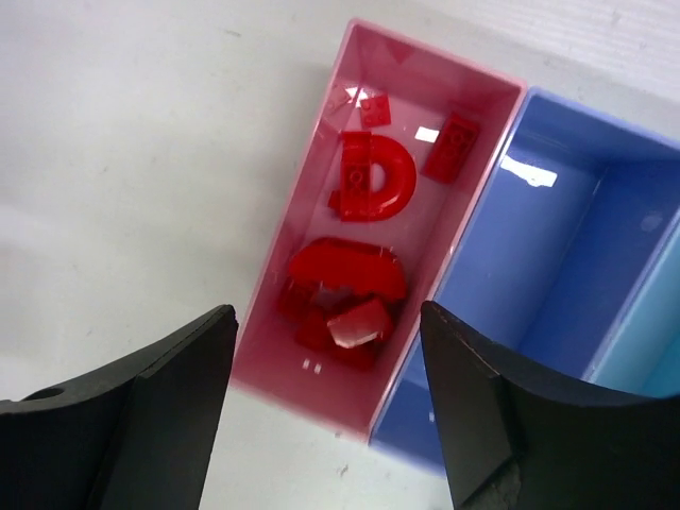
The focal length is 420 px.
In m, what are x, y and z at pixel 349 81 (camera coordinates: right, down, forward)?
(0.003, -0.082, 0.193)

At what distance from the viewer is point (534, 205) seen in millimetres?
231

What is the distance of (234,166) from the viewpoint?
9.83 inches

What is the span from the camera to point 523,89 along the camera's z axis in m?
0.158

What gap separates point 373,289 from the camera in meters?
0.217

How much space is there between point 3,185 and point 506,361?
1.043ft

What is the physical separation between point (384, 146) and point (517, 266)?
10.2 centimetres

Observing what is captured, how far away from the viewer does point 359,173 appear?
0.223m

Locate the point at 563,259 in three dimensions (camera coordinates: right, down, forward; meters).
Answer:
(0.124, 0.001, 0.233)

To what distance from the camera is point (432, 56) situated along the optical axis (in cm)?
16.2

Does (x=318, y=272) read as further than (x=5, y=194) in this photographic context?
No

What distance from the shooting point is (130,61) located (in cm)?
24.5

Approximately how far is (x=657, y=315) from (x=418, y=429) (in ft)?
0.495

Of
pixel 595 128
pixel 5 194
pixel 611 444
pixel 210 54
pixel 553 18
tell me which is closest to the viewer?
pixel 611 444

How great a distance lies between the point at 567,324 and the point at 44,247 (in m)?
0.316

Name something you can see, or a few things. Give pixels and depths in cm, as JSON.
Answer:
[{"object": "pink bin", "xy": [438, 55], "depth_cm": 16.1}, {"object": "purple-blue bin", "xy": [530, 276], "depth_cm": 23.8}]

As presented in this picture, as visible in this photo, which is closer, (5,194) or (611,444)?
(611,444)

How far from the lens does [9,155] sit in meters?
0.264
